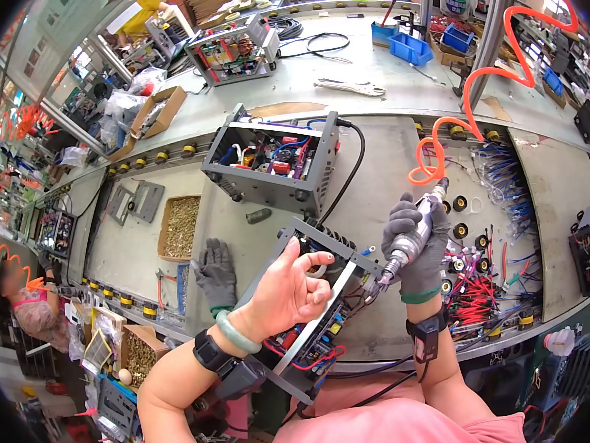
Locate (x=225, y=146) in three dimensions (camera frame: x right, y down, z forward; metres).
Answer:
(-0.154, -0.165, 0.461)

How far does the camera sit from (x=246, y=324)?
245 millimetres

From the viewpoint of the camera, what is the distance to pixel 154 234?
69.6 centimetres

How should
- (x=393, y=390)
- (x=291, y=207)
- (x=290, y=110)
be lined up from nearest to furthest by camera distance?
(x=393, y=390) < (x=291, y=207) < (x=290, y=110)

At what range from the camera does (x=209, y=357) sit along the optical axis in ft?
0.719

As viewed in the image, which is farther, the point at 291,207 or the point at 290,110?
the point at 290,110

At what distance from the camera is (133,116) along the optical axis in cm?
74.0

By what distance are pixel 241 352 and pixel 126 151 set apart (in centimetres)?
101.3

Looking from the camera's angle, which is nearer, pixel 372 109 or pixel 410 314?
pixel 410 314

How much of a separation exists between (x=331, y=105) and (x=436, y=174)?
373 mm

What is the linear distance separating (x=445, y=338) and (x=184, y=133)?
2.967ft

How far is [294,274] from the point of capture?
0.947ft

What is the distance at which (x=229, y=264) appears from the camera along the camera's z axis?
19.74 inches

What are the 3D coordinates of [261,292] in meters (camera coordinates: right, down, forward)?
(-0.039, 0.081, 0.248)

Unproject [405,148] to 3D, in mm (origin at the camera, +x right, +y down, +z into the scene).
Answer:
(276, -181, 498)

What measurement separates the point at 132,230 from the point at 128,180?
271 mm

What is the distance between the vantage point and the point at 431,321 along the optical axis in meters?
0.233

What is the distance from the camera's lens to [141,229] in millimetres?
725

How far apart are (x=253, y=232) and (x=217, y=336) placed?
0.312 metres

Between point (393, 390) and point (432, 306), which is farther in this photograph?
point (393, 390)

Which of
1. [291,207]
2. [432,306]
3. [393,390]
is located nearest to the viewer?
[432,306]

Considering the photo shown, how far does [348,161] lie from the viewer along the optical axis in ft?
1.742

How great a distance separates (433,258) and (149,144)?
1008 mm
